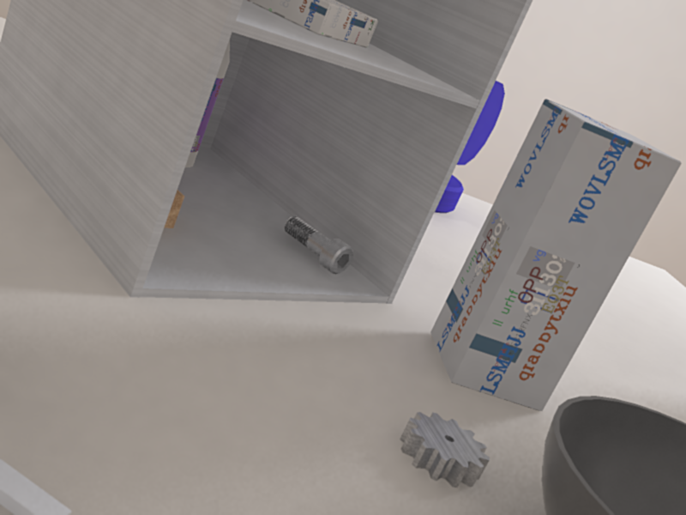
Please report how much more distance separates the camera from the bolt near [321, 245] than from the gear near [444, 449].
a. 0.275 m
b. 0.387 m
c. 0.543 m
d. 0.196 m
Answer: d.
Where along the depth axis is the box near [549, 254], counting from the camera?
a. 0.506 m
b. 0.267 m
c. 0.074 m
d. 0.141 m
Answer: a.
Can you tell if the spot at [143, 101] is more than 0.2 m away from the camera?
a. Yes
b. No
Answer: a.
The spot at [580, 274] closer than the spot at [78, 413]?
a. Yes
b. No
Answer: b.
